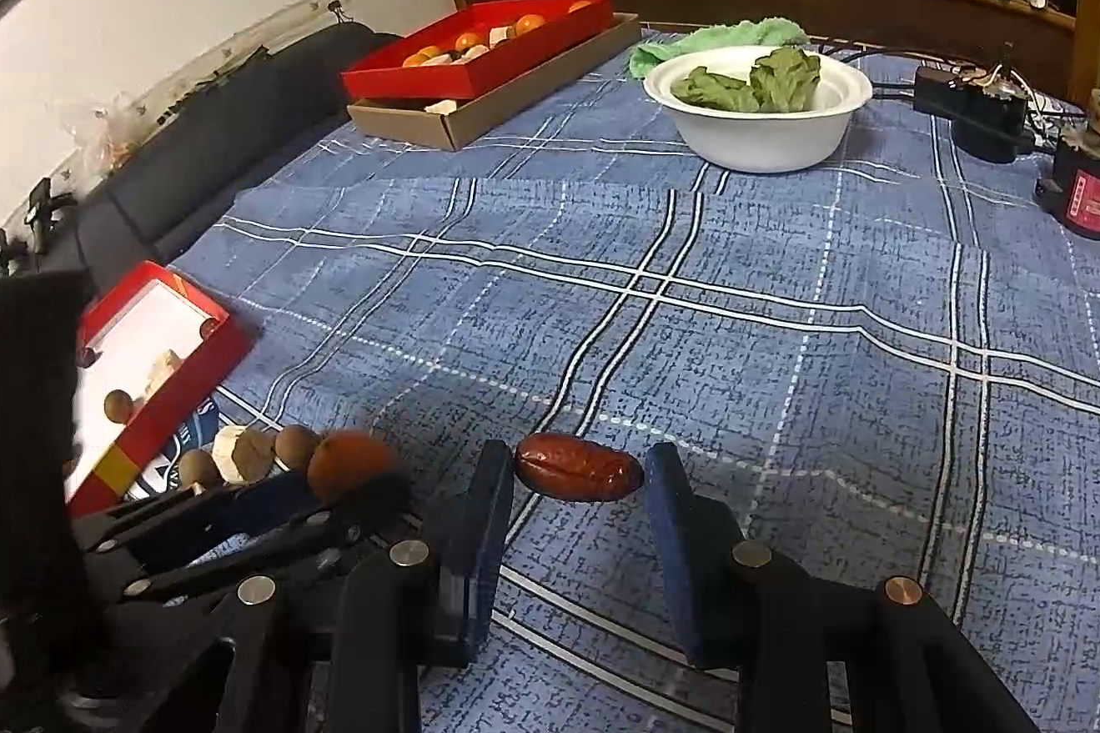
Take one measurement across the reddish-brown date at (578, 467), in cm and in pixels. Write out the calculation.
Actual size: about 1.5 cm
Edges: (568, 500), (587, 440)
Size in the image = sqrt((587 - 568)^2 + (500 - 440)^2) = 63 px
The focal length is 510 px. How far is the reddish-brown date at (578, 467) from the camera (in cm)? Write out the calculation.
Distance from the camera = focal length * actual size / size in the image = 510 * 1.5 / 63 = 12.1 cm
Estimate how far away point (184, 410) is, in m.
0.25
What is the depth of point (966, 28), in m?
0.42
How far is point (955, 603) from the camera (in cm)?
11.2
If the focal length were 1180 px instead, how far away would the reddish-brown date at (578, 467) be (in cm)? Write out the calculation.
Distance from the camera = focal length * actual size / size in the image = 1180 * 1.5 / 63 = 28.1 cm
